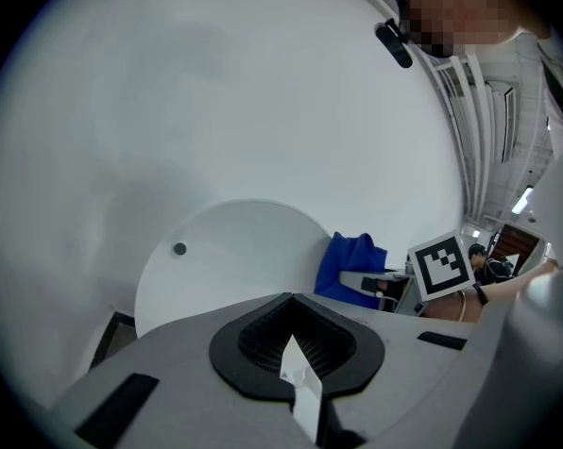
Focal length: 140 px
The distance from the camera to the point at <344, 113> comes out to 49 centimetres.
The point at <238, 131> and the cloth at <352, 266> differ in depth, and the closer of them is the cloth at <352, 266>.
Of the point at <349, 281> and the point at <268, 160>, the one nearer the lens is the point at <349, 281>.
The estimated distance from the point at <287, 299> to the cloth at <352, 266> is 16 centimetres.
